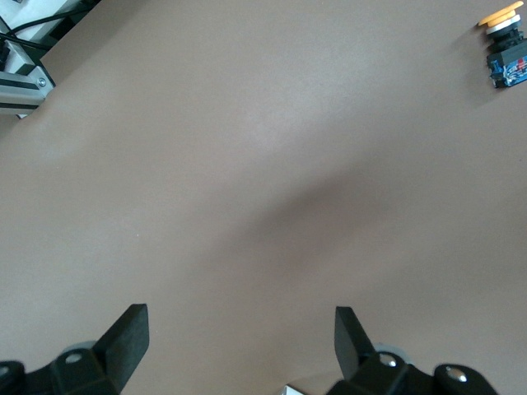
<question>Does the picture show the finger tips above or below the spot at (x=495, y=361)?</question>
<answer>Above.</answer>
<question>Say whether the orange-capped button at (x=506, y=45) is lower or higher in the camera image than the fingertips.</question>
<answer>Higher.</answer>
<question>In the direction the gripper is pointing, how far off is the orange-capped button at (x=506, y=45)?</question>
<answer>Approximately 0.200 m.</answer>
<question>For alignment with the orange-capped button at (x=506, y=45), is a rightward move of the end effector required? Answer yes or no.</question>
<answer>Yes</answer>
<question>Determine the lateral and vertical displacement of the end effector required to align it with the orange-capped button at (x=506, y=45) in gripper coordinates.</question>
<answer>0.273 m to the right; 0.203 m up.</answer>
